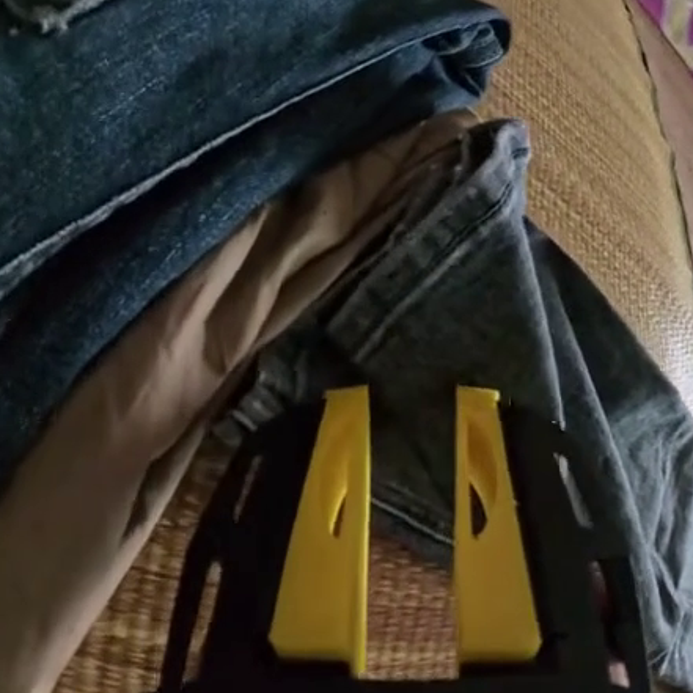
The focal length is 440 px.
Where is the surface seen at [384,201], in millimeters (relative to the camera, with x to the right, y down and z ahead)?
(15, -64, 191)

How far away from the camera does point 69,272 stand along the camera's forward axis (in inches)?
4.52

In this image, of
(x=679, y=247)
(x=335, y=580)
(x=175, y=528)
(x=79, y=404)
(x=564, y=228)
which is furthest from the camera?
(x=679, y=247)

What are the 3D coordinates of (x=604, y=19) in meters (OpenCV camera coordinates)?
(0.490, -0.684, 0.668)

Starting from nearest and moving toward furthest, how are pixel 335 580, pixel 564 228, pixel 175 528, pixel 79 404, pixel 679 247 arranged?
pixel 335 580 → pixel 79 404 → pixel 175 528 → pixel 564 228 → pixel 679 247

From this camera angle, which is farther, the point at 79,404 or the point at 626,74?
the point at 626,74

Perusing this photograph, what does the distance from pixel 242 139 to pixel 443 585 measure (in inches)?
8.76

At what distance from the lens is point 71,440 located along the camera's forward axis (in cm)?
11.6

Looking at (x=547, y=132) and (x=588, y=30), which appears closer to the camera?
(x=547, y=132)

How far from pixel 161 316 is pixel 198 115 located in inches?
2.54

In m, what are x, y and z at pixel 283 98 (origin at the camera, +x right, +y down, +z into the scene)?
(-0.025, -0.089, 0.148)

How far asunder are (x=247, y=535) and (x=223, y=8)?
0.541 ft

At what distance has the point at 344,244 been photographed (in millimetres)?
180

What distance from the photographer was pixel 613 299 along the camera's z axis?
0.362 metres

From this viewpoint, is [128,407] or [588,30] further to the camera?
[588,30]

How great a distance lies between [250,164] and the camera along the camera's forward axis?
147mm

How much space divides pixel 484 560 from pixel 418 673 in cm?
17.3

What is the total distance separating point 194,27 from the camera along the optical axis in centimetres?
12.5

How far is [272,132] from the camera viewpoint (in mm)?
151

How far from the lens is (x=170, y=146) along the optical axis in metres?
0.125

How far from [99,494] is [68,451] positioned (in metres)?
0.015

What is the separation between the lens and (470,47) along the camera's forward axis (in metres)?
0.210

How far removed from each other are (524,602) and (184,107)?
0.156 metres
